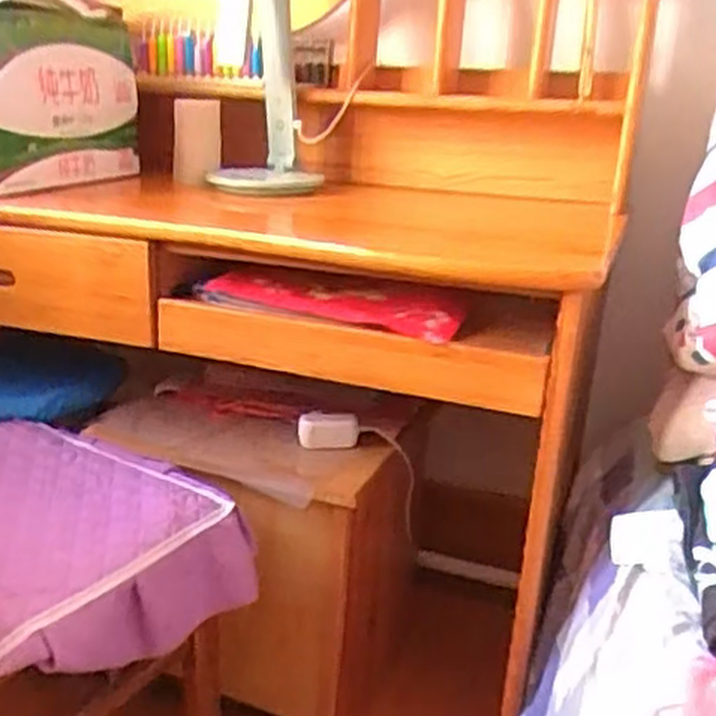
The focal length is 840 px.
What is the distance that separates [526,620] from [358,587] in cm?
23.8

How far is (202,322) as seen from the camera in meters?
1.05

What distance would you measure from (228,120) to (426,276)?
646 mm

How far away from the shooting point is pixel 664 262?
1249 mm

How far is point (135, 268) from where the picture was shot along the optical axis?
1072 millimetres

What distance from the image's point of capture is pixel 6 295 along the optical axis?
116.1cm

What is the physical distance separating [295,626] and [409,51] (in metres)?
1.01

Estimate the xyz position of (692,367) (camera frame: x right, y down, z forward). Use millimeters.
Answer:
(380, 12, 989)

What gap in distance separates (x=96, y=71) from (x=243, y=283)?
515 mm

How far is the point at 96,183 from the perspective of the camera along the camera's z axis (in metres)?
1.32

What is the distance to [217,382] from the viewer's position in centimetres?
128.1

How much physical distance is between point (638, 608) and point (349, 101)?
2.782ft

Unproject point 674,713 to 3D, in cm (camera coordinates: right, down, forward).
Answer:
(23.9, 26.9, 64.8)

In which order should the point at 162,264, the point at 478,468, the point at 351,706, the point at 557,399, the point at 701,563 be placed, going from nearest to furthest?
the point at 701,563, the point at 557,399, the point at 162,264, the point at 351,706, the point at 478,468

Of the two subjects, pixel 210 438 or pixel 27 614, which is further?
pixel 210 438

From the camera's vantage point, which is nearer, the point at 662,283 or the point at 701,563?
the point at 701,563

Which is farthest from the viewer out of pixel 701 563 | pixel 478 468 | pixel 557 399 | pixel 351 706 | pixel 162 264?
pixel 478 468

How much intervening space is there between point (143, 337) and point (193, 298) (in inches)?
3.59

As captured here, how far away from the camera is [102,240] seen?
107.6cm

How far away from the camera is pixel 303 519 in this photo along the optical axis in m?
1.07

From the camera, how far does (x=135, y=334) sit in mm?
1114

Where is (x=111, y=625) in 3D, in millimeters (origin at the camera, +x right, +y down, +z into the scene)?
(-258, 281, 865)

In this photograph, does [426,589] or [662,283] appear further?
[426,589]
